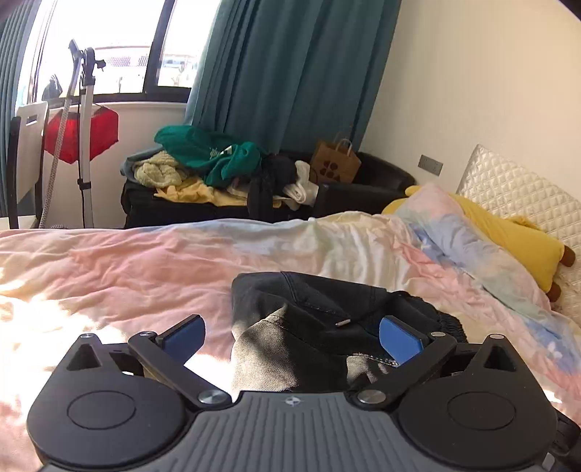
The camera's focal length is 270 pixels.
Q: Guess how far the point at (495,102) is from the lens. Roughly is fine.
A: Roughly 41 in from the viewpoint.
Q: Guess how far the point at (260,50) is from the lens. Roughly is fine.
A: Roughly 53 in from the viewpoint.
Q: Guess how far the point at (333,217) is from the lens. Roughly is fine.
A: Roughly 34 in from the viewpoint.
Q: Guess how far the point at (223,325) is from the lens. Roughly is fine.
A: Roughly 15 in from the viewpoint.
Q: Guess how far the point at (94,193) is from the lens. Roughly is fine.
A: Roughly 53 in from the viewpoint.
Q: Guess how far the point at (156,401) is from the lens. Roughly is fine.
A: Roughly 2 in from the viewpoint.
